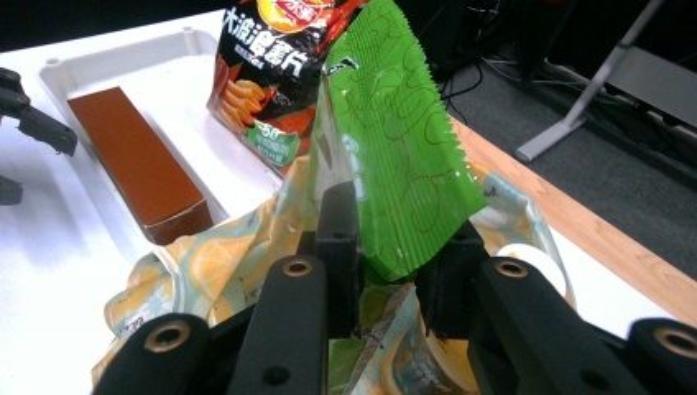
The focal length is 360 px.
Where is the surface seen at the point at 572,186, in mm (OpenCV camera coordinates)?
(847, -42, 1329)

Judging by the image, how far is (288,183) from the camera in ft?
0.78

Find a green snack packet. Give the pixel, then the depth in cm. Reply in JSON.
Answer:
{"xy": [395, 155], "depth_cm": 8.9}

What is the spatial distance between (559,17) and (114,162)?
159.7 cm

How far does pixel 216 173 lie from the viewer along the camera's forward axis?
37.3cm

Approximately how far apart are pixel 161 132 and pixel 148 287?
0.23m

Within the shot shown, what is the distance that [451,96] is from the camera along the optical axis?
1647mm

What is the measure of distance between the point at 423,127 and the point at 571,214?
1.373 ft

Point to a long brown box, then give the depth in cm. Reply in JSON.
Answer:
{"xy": [135, 162], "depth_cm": 29.7}

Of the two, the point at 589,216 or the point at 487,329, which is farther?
the point at 589,216

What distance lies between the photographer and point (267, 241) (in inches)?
9.45

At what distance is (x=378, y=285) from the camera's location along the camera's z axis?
3.70 inches

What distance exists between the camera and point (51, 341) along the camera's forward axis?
0.26 m

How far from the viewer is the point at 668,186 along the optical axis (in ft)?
4.53

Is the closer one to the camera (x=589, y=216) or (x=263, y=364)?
(x=263, y=364)

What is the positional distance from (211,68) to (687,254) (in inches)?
59.95

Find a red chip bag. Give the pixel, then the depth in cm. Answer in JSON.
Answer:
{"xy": [275, 74], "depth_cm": 31.1}

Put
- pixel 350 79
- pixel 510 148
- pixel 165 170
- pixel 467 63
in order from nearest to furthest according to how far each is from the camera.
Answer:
pixel 350 79
pixel 165 170
pixel 510 148
pixel 467 63

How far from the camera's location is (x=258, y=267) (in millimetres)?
253

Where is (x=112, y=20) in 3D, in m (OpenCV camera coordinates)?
(-0.381, -0.288, 0.575)

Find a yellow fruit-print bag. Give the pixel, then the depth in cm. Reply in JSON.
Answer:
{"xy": [204, 260], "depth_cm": 21.1}
